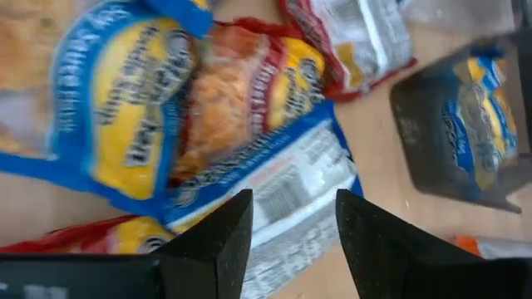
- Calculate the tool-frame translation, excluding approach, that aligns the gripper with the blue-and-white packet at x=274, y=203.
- The gripper should go 0.7 centimetres to the left and 2.8 centimetres down.
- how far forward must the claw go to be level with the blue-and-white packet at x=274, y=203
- About 4.3 centimetres along the axis.
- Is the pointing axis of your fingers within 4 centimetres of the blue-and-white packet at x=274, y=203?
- yes
